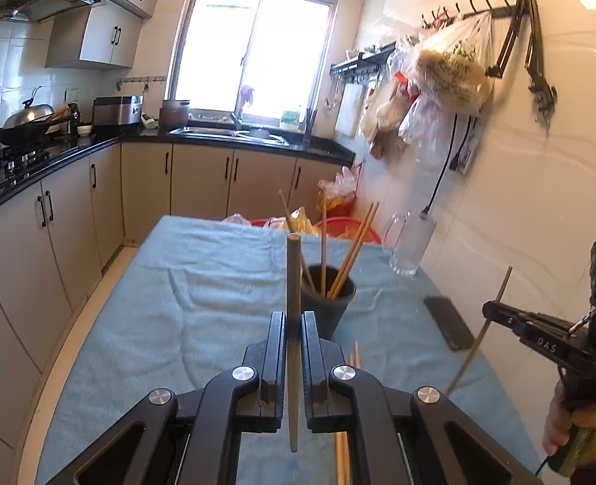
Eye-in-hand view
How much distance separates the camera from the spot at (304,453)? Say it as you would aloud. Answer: twenty-four centimetres
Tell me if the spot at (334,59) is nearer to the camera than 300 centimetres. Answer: yes
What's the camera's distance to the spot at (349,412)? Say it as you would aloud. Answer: six centimetres
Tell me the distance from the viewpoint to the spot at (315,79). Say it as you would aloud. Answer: one hundred eighty-three centimetres
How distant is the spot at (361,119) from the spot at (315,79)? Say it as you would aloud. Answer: seventy-nine centimetres
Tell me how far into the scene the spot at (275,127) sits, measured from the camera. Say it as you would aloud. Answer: one hundred ninety-eight centimetres
